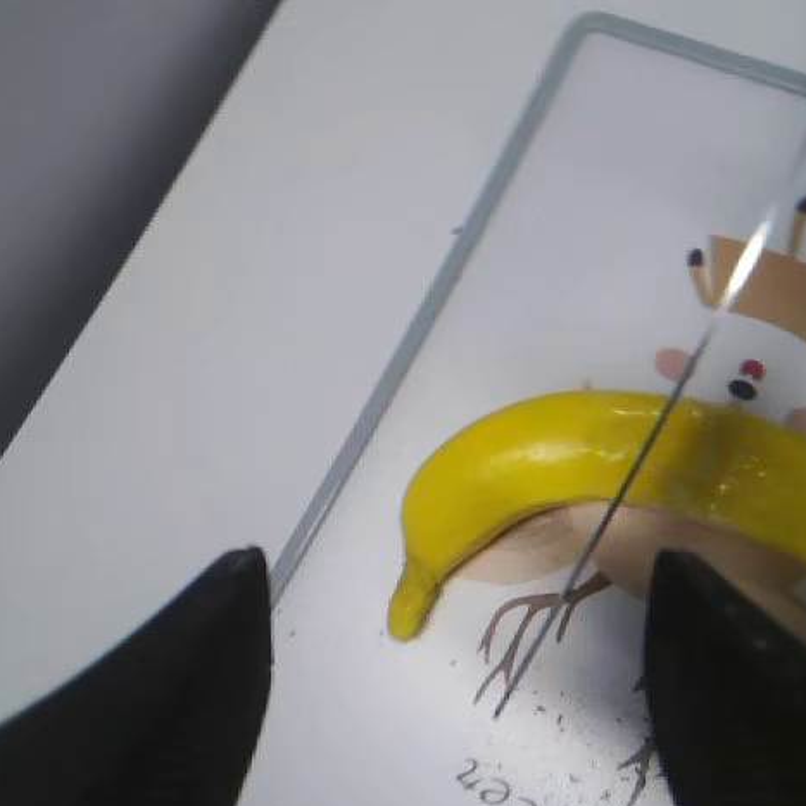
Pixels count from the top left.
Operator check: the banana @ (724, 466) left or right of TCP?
Right

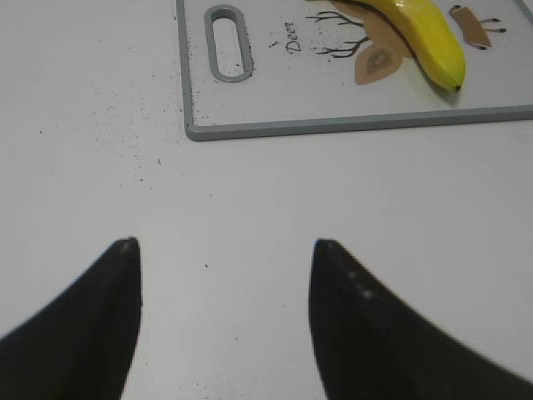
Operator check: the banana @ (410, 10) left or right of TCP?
Right

